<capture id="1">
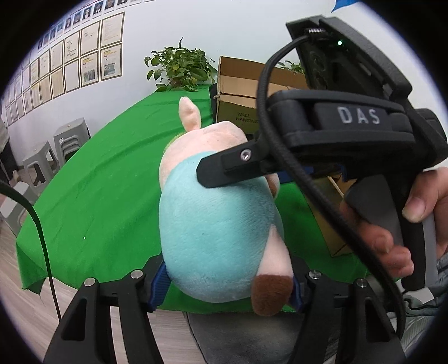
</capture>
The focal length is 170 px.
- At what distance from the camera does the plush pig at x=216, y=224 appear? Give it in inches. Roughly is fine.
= 3
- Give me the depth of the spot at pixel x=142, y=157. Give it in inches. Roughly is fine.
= 10
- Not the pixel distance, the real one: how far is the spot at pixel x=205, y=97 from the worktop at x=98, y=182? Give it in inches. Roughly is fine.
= 21
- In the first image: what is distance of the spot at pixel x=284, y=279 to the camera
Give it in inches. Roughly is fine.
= 3
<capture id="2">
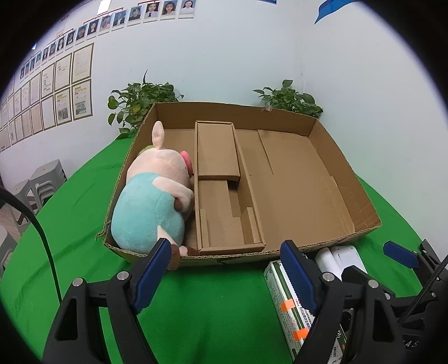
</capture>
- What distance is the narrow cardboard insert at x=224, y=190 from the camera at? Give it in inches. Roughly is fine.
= 10
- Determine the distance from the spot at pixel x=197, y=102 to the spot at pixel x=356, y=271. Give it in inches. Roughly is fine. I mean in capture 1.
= 23
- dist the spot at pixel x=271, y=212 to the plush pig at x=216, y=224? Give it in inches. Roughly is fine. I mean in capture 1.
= 1
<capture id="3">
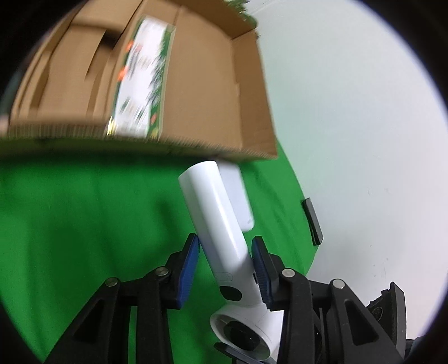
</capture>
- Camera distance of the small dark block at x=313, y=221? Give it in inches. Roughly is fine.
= 20
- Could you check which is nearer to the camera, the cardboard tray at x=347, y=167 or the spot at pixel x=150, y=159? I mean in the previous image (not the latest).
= spot at pixel x=150, y=159
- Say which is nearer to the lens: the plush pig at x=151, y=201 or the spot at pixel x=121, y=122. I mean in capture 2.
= plush pig at x=151, y=201
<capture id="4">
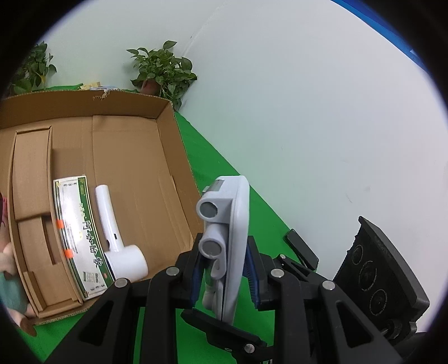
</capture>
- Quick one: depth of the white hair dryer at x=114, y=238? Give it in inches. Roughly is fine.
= 8
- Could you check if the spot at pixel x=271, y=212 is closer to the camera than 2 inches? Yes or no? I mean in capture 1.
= No
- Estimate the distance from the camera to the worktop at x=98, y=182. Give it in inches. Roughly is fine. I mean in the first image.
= 8
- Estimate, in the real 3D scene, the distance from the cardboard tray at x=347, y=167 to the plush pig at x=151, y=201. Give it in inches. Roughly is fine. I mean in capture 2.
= 15
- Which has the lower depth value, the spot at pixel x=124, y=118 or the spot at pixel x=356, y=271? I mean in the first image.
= spot at pixel x=356, y=271
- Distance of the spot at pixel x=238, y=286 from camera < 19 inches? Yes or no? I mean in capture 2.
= Yes
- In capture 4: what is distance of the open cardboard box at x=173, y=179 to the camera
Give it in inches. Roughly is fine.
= 14
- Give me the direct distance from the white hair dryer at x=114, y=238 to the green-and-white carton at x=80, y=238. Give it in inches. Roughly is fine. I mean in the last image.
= 2
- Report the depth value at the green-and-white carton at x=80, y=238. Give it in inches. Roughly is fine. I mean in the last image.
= 6
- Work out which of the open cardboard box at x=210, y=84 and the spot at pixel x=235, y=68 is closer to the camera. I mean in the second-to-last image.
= open cardboard box at x=210, y=84
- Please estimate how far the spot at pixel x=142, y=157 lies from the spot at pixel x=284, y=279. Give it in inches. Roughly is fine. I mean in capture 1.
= 11
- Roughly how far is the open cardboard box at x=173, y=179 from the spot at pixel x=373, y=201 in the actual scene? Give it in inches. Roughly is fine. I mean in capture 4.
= 22
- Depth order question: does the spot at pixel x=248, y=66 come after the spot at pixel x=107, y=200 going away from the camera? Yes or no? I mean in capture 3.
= Yes
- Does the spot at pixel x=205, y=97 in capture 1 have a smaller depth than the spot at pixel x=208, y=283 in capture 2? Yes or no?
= No
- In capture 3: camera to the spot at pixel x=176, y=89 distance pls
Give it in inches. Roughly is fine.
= 8
